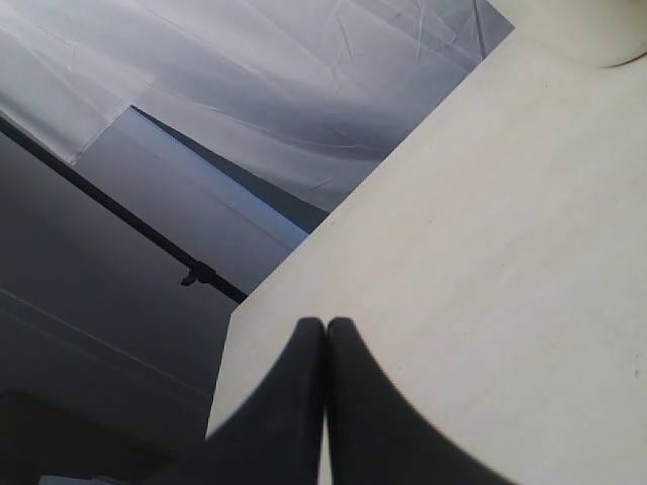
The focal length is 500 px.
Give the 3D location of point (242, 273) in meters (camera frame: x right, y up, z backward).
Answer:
(-0.197, -0.132, -1.220)

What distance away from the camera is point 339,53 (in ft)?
2.595

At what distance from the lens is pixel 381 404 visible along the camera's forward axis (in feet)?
0.259

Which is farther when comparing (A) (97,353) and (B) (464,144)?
(A) (97,353)

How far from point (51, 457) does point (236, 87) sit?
1227 mm

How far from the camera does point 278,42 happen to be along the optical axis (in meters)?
0.782

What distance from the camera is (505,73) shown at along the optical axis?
1.849 feet

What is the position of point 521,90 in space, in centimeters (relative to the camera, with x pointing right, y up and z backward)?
(20.4, 13.3, -51.5)

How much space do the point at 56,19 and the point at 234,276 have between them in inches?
26.02

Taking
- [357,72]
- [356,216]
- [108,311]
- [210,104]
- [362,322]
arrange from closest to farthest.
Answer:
[362,322], [356,216], [357,72], [210,104], [108,311]

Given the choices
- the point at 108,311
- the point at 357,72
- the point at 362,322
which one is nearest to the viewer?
the point at 362,322

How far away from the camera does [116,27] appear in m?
0.775

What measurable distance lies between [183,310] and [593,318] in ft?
3.686

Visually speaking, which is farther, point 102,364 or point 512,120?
point 102,364

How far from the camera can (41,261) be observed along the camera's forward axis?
1189 millimetres

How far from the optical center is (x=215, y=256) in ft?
3.903

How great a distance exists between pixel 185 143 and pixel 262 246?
1.026 ft

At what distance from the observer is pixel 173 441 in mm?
1629

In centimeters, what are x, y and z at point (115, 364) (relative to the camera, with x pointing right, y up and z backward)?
(-58.1, -40.7, -141.2)

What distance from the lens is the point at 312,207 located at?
1.066 m

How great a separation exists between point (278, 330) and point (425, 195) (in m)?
0.252

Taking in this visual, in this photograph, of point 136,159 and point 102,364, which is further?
point 102,364

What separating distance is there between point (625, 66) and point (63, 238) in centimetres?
113.4
